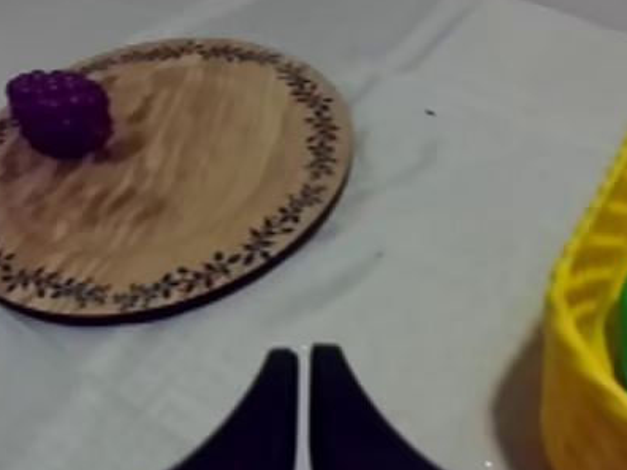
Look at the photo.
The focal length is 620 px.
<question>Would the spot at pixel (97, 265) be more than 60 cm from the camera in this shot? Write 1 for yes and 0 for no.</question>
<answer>0</answer>
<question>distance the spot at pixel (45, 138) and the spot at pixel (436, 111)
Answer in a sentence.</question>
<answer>They're about 29.4 cm apart.</answer>
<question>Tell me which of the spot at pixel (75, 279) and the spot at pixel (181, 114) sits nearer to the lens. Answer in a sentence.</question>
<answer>The spot at pixel (75, 279) sits closer.</answer>
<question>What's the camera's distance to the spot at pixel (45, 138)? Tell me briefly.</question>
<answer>42.1 cm.</answer>
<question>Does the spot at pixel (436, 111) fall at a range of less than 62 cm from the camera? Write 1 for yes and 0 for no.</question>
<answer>1</answer>
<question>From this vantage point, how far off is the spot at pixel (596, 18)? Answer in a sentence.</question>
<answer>I'd estimate 56.1 cm.</answer>
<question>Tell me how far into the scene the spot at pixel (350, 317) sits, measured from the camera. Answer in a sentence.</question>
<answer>The depth is 32.8 cm.</answer>
